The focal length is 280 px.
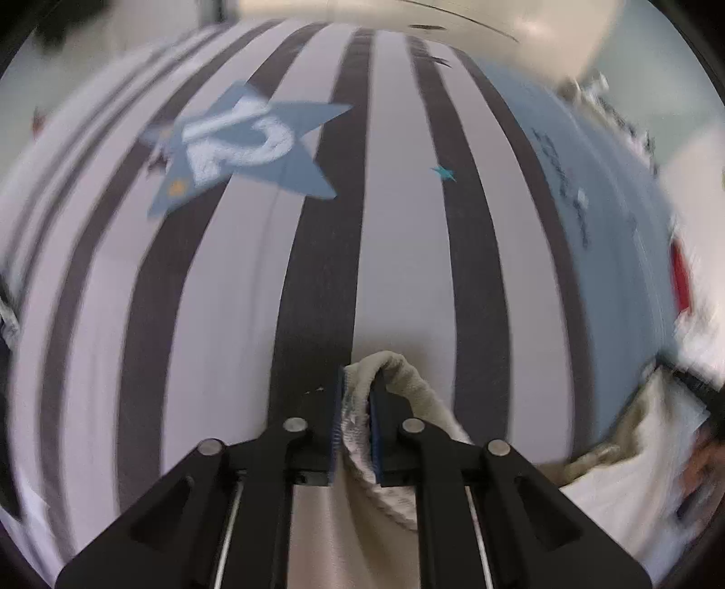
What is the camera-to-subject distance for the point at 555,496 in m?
0.04

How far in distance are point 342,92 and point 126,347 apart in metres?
0.29

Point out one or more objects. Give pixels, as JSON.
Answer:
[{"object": "cream knitted garment", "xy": [355, 414]}]

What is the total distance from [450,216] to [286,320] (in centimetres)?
13.4

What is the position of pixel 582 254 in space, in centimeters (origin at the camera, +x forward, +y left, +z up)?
(20.7, -22.3, 4.3)

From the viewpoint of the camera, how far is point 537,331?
16.7 centimetres

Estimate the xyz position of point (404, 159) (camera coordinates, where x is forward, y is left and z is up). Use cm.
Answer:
(20.2, -3.8, 11.1)

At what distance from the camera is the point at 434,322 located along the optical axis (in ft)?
0.52

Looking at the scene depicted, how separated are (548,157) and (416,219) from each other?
24.6 cm

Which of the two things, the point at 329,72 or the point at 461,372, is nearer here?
the point at 461,372

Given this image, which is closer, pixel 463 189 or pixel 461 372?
pixel 461 372

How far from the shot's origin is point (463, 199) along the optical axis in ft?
0.65

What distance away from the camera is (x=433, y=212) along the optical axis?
0.19 meters

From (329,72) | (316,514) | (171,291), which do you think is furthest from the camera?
(329,72)

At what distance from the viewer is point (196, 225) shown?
0.508ft

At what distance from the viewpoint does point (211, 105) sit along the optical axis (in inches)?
7.90

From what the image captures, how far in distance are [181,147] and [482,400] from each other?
295 mm

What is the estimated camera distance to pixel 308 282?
15.4 centimetres
